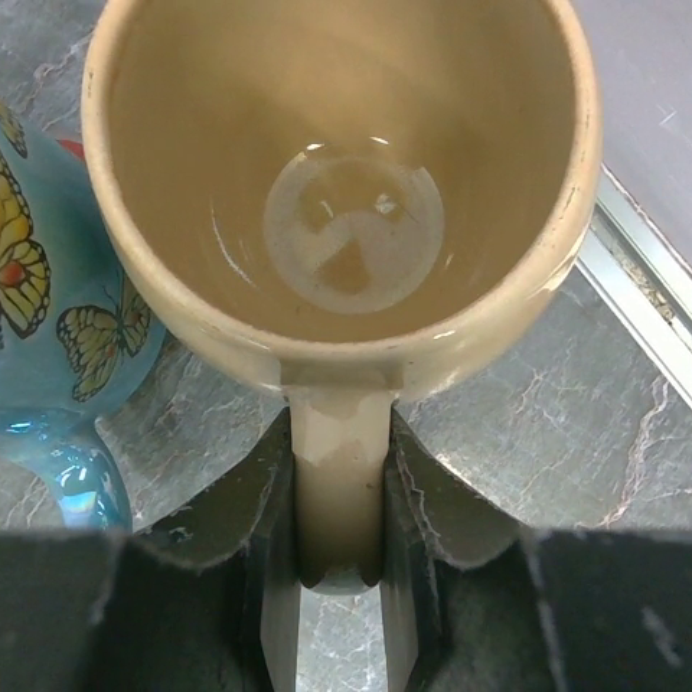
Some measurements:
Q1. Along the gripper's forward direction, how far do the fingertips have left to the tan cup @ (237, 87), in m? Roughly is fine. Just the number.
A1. 0.05

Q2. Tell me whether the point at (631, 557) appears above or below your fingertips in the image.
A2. below

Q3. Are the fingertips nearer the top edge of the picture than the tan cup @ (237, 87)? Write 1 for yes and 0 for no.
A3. 0

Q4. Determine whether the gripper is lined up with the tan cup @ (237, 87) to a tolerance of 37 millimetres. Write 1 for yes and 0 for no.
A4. 0

